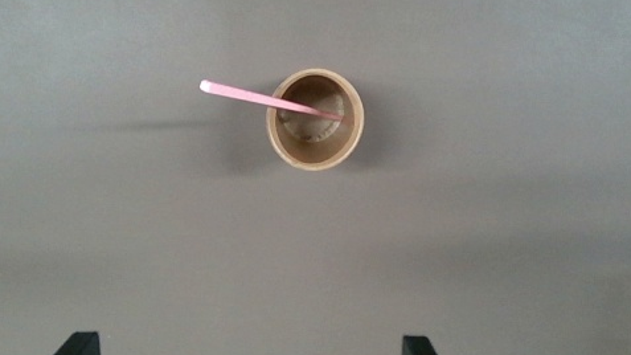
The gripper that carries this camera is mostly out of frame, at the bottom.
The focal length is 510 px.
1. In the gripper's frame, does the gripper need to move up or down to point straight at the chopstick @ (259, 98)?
In gripper coordinates, the vertical direction toward the chopstick @ (259, 98) is up.
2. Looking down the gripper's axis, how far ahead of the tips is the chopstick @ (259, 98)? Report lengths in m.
0.267 m or so.
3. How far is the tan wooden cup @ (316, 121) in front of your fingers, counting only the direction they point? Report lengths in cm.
The tan wooden cup @ (316, 121) is 37.4 cm ahead.
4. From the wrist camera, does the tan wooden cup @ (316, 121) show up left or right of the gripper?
That's right.
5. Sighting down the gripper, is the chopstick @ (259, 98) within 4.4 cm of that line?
No
